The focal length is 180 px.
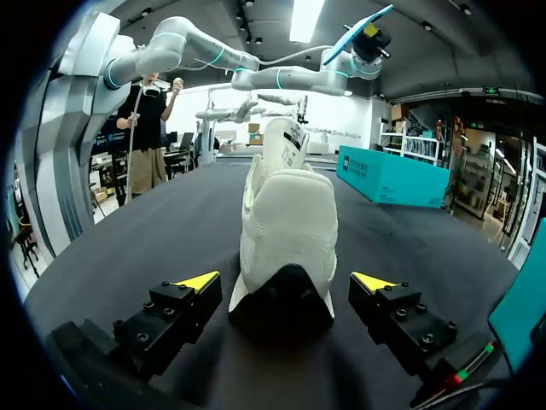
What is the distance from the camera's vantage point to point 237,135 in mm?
4380

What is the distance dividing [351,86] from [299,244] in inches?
221.54

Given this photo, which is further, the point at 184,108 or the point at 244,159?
the point at 184,108

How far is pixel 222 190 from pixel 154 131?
121.0 centimetres

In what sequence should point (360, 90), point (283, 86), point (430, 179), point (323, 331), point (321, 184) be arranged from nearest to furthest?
point (321, 184) < point (323, 331) < point (430, 179) < point (283, 86) < point (360, 90)

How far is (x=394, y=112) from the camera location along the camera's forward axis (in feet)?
12.550

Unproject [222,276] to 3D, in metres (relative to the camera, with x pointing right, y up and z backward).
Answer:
(-0.069, -0.071, -0.175)

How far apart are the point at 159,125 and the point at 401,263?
1.651 m

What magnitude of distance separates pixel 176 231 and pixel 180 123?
18.771 feet

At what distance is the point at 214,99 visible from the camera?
65.34 inches

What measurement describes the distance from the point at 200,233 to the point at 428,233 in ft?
1.415

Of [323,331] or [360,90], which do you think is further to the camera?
[360,90]

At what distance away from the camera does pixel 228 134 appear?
4.338 metres

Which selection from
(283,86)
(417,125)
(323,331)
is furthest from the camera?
(417,125)

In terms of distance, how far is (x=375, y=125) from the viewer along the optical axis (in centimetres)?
432.1

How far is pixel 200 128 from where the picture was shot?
1833 millimetres

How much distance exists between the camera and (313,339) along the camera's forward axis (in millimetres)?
115

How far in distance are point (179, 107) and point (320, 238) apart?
604.4 centimetres

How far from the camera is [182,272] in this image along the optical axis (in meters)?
0.169

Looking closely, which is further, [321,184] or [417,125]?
[417,125]

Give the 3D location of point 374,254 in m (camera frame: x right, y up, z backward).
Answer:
(0.126, -0.062, -0.229)

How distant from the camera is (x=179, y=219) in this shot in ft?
0.925

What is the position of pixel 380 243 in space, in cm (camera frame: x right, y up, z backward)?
(15.1, -5.2, -25.6)
